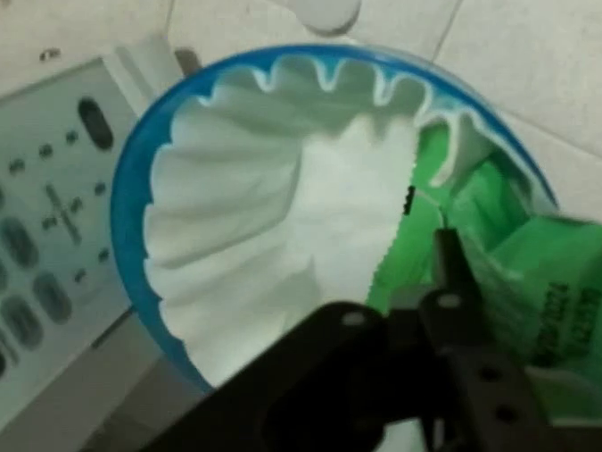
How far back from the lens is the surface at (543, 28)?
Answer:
approx. 225 mm
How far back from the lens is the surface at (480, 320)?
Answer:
approx. 119 mm
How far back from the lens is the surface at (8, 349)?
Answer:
approx. 186 mm
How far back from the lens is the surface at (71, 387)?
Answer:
approx. 242 mm
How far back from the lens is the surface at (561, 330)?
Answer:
approx. 122 mm
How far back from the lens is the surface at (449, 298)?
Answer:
approx. 126 mm
